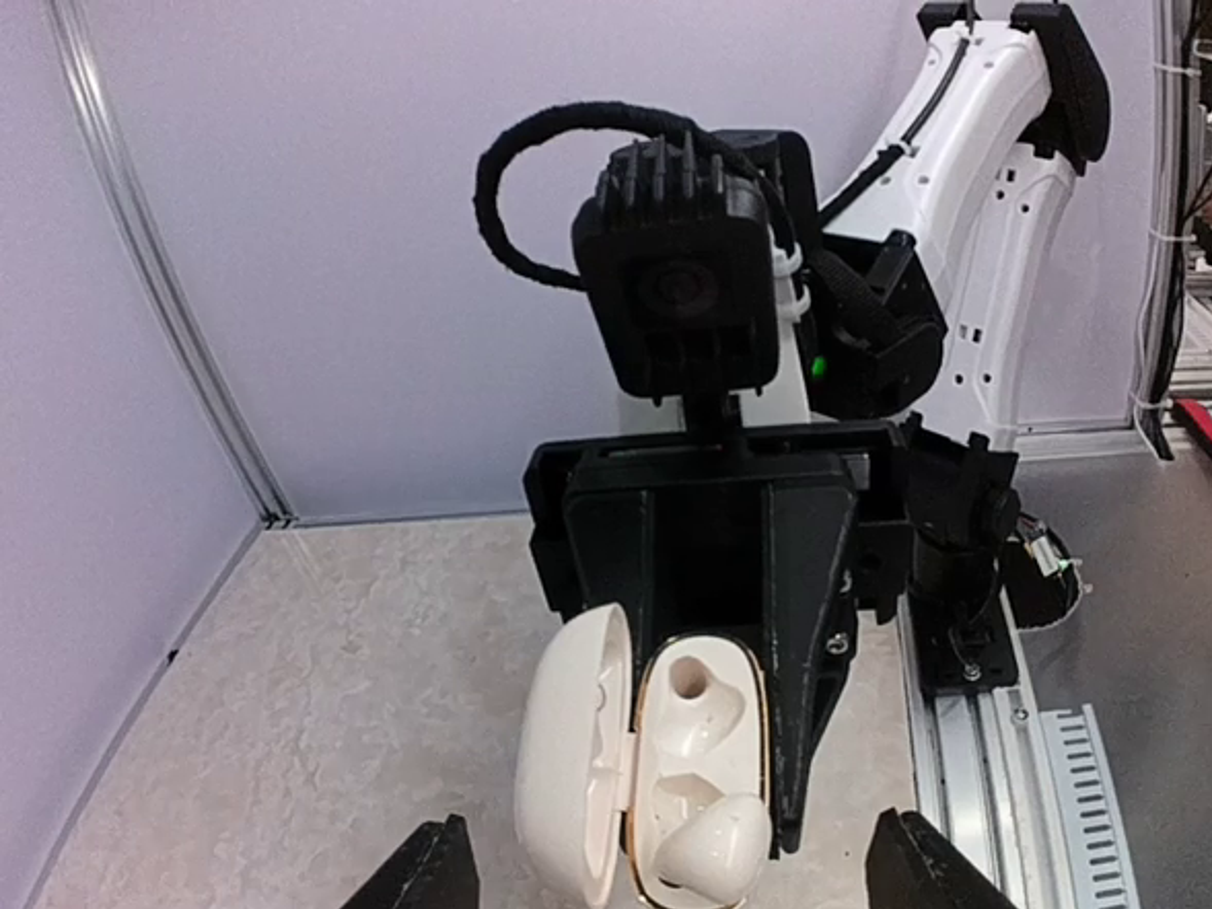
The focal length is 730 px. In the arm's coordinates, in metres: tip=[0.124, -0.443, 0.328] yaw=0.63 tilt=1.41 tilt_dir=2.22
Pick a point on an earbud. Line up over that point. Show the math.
Earbud: at (715, 854)
Spot straight below the gripper: (680, 880)
Error right in the picture ~ 0.006 m
Error up in the picture ~ 0.003 m
Picture right, in the arm's axes = (cos(yaw), sin(yaw)) = (cos(0.63), sin(0.63)) = (0.808, 0.589)
Picture up, in the arm's axes = (-sin(yaw), cos(yaw)) = (-0.589, 0.808)
Move = error right * picture right + error up * picture up = 0.006 * (0.808, 0.589) + 0.003 * (-0.589, 0.808) = (0.003, 0.006) m
New position = tip + move = (0.124, -0.443) + (0.003, 0.006) = (0.127, -0.437) m
Distance to move = sqrt(0.003**2 + 0.006**2) = 0.007 m
Lined up already (within 0.02 m)? 0.007 < 0.02, so yes
